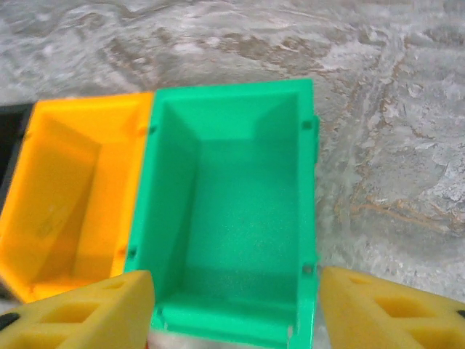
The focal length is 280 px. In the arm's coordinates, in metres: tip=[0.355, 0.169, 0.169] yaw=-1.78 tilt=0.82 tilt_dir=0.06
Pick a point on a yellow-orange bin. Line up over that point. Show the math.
Yellow-orange bin: pixel (67, 217)
Going straight down, the gripper lands at: (286, 276)
Error right in the picture ≈ -0.204 m
Error up in the picture ≈ 0.056 m
Picture right, in the arm's axes = (cos(yaw), sin(yaw)) = (cos(-1.78), sin(-1.78)) = (-0.208, -0.978)
Picture up, in the arm's axes = (-sin(yaw), cos(yaw)) = (0.978, -0.208)
Move = error right × picture right + error up × picture up = -0.204 × (-0.208, -0.978) + 0.056 × (0.978, -0.208) = (0.097, 0.188) m
Target = tip + move = (0.355, 0.169) + (0.097, 0.188) = (0.452, 0.357) m
Distance to move = √(0.097² + 0.188²) = 0.212 m
Lined up to begin with (within 0.02 m)? 0.212 ≥ 0.02, so no
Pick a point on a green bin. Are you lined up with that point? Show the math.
Green bin: pixel (223, 236)
Going straight down, the gripper lands at: (286, 276)
Error right in the picture ≈ -0.053 m
Error up in the picture ≈ 0.035 m
Picture right, in the arm's axes = (cos(yaw), sin(yaw)) = (cos(-1.78), sin(-1.78)) = (-0.208, -0.978)
Picture up, in the arm's axes = (-sin(yaw), cos(yaw)) = (0.978, -0.208)
Move = error right × picture right + error up × picture up = -0.053 × (-0.208, -0.978) + 0.035 × (0.978, -0.208) = (0.045, 0.045) m
Target = tip + move = (0.355, 0.169) + (0.045, 0.045) = (0.400, 0.214) m
Distance to move = √(0.045² + 0.045²) = 0.064 m
Lined up (within 0.02 m)? 0.064 ≥ 0.02, so no
